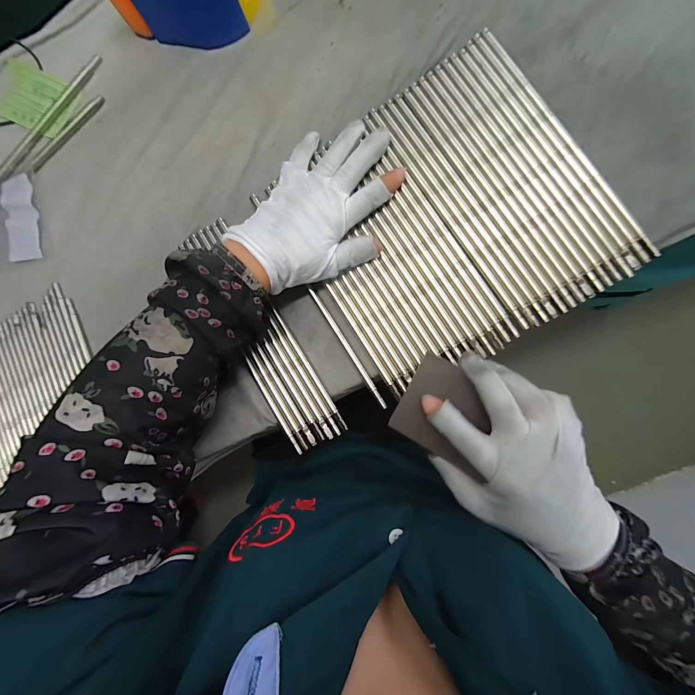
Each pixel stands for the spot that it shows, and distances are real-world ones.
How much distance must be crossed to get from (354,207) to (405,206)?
0.159 ft

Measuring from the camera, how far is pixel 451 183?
25.8 cm

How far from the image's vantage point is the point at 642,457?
1197 millimetres

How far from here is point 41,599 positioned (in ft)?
0.449

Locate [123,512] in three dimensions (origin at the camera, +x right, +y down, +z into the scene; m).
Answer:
(-0.126, 0.093, 0.167)

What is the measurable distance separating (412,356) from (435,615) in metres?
0.169

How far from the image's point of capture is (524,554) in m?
0.195

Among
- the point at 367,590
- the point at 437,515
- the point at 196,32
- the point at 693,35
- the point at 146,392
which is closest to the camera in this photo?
the point at 367,590

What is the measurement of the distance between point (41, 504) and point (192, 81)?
15.40 inches

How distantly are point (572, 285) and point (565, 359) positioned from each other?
133.6 centimetres

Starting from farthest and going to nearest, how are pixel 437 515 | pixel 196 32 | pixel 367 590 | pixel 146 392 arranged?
pixel 196 32
pixel 437 515
pixel 146 392
pixel 367 590

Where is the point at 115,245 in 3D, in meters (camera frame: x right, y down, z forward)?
(-0.246, -0.108, 0.313)

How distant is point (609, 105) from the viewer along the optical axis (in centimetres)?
24.3

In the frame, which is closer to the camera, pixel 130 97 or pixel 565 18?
pixel 565 18

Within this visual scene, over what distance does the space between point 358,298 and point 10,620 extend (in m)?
0.268

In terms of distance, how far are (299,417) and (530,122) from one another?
1.059ft

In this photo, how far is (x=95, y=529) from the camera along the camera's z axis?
5.93 inches

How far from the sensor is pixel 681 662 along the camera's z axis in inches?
7.45

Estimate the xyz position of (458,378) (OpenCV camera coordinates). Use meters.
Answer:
(0.083, 0.023, 0.222)

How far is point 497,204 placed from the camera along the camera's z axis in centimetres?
24.9

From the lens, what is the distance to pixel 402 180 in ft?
0.838

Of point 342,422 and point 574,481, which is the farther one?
point 342,422
